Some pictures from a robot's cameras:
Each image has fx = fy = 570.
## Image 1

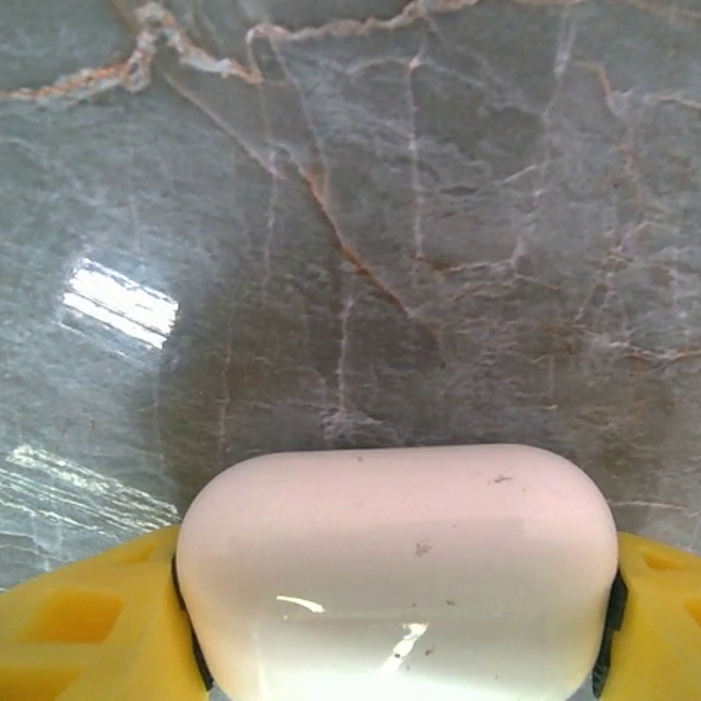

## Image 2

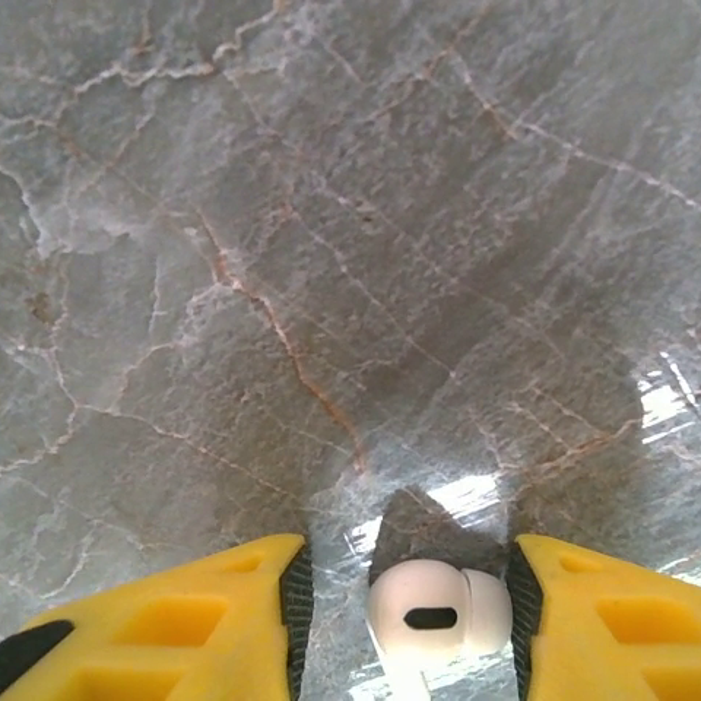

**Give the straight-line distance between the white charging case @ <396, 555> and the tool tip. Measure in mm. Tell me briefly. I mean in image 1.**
26 millimeters.

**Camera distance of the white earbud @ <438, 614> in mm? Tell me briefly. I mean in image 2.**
Depth: 82 millimeters.

